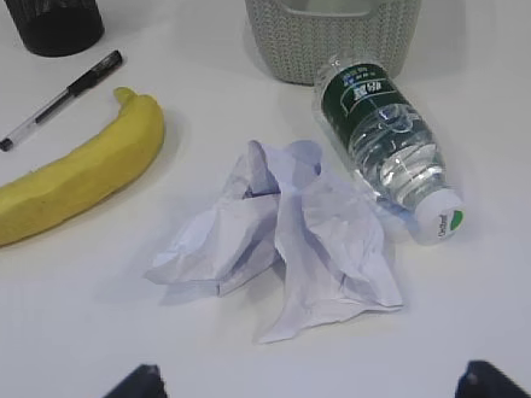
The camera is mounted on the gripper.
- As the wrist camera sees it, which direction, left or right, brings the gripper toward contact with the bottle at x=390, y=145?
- Right.
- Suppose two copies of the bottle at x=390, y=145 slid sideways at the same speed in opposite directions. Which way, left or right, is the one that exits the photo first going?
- Right.
